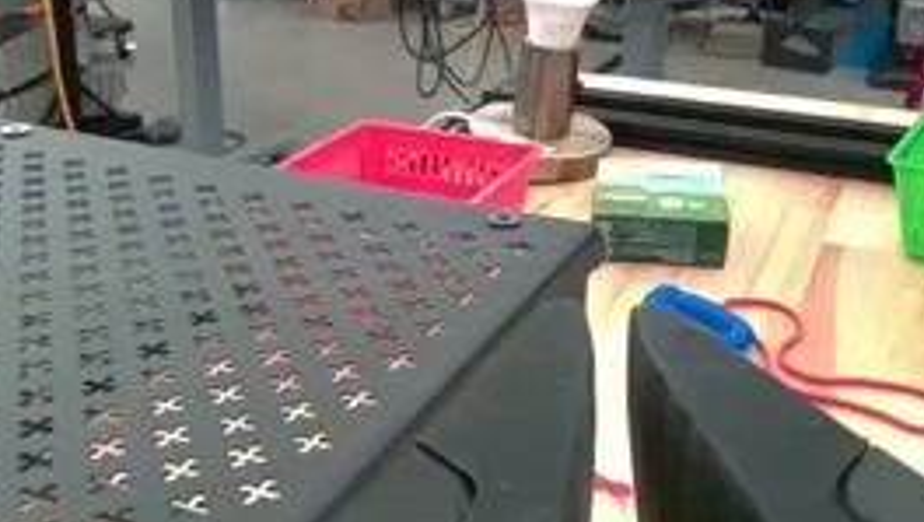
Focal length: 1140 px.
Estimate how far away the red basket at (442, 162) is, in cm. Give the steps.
Actual size ≈ 12.0 cm
Edges: (317, 144), (531, 179)
Size in the image = sqrt((531 - 317)^2 + (179 - 144)^2) = 217 px
Depth = focal length * actual size / size in the image = 1140 * 12.0 / 217 = 63.0 cm
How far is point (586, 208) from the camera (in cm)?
68.7
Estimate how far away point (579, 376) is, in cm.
8.9
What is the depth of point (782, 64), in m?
2.018
